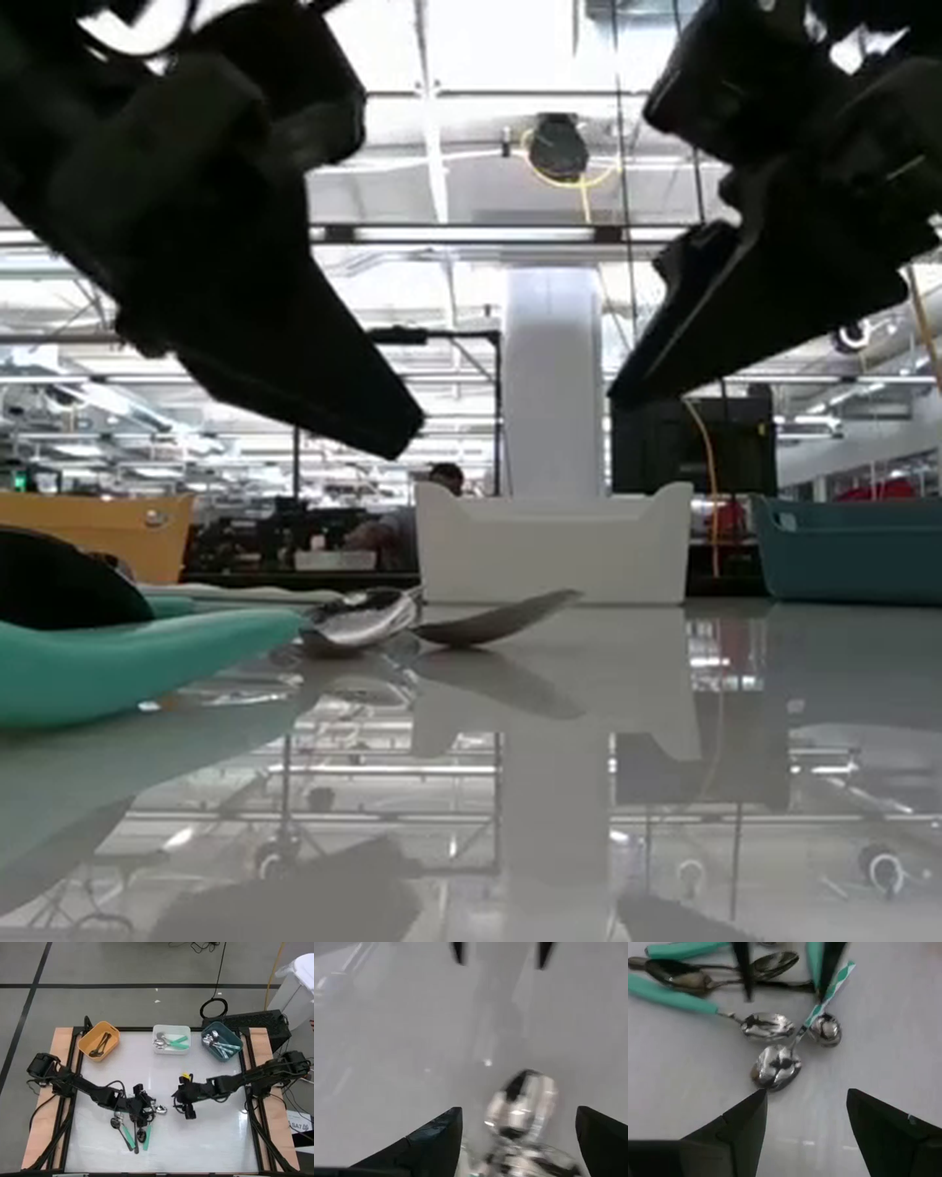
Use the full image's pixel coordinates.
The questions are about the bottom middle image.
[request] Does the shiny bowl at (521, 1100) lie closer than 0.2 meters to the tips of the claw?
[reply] yes
